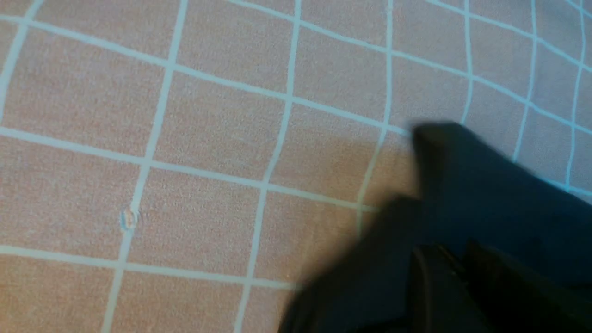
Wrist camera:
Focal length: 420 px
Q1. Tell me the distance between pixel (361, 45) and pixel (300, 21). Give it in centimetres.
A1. approximately 3.2 centimetres

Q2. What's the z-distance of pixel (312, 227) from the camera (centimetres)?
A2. approximately 18.1 centimetres

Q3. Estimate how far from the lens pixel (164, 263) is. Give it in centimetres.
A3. approximately 15.5 centimetres

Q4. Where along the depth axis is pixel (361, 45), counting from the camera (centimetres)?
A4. approximately 20.0 centimetres

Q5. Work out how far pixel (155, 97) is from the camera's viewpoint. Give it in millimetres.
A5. approximately 160 millimetres

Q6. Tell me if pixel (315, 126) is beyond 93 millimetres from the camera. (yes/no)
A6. yes

